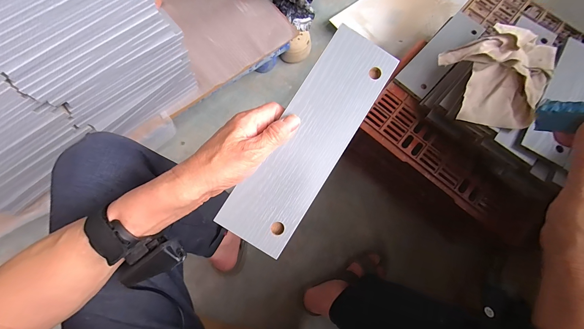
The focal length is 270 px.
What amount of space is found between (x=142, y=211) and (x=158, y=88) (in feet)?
1.54

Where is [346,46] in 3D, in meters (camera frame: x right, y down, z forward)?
(0.063, -0.137, 0.312)

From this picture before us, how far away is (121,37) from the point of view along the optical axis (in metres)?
0.49

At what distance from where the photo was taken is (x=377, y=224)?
0.76m

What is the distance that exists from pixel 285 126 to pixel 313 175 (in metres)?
0.06

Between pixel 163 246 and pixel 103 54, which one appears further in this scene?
pixel 103 54

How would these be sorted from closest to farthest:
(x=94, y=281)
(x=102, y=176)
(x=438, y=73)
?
(x=94, y=281) → (x=102, y=176) → (x=438, y=73)

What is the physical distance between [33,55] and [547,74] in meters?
0.88

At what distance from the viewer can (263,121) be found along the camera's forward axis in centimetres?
29.8

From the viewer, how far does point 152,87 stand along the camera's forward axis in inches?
24.56

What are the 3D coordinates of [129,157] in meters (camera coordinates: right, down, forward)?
(-0.199, -0.009, 0.329)

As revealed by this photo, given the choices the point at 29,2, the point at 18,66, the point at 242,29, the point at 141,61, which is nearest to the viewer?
the point at 29,2

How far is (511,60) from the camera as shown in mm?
500

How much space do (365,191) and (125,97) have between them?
0.66 m

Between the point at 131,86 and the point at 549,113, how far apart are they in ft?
2.25

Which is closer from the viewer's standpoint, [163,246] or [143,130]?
[163,246]

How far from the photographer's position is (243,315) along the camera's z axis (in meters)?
0.75

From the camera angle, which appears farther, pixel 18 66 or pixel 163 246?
pixel 18 66

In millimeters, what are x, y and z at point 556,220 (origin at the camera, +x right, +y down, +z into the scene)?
(222, 47, 225)

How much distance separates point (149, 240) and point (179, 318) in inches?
6.70

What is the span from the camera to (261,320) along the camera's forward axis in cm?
74.4

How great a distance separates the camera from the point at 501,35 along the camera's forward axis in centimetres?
48.6

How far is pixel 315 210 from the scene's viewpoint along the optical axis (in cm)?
81.2
